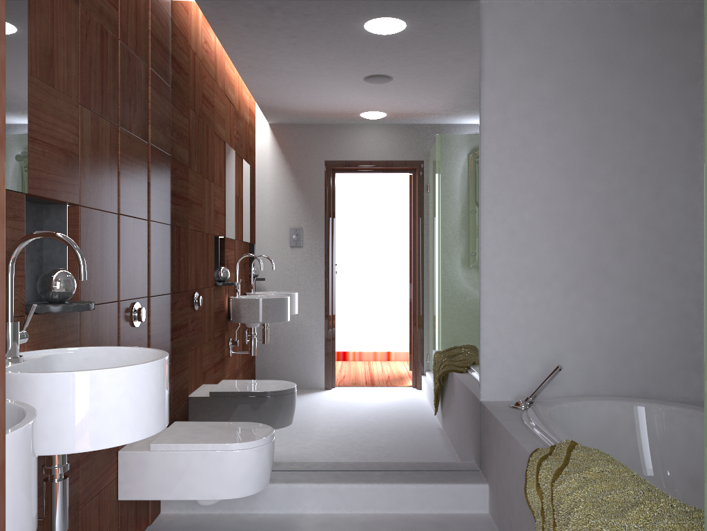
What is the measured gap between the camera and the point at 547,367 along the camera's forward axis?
287cm

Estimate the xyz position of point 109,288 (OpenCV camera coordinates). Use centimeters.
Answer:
(-86, 8, 215)

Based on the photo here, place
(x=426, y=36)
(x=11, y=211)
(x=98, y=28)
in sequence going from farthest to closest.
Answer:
(x=426, y=36), (x=98, y=28), (x=11, y=211)

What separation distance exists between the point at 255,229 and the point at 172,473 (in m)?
1.13

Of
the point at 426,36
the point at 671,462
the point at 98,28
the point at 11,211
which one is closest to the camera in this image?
the point at 11,211

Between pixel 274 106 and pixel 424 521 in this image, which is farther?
pixel 274 106

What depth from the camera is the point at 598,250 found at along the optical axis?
2.87m

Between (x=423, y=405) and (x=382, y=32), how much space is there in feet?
5.71

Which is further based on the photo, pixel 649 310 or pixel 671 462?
pixel 649 310

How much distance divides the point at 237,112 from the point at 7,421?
6.91 feet

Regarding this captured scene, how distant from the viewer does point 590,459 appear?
1.81 m

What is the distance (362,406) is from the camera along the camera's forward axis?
285 centimetres

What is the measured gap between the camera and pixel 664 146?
2.87 metres

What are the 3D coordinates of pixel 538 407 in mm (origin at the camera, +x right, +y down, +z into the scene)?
(779, 599, 2583)

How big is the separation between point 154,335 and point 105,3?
1.30 meters

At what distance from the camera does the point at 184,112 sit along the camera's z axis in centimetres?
284

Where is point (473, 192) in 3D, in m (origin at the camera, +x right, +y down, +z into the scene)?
(0.56, -0.34, 2.85)

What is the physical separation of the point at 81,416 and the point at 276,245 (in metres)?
1.65

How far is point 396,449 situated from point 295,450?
18.4 inches

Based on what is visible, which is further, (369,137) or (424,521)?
(369,137)

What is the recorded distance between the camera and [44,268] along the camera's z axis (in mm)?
1918

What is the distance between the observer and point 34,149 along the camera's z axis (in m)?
1.65

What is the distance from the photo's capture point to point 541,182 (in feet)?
9.40
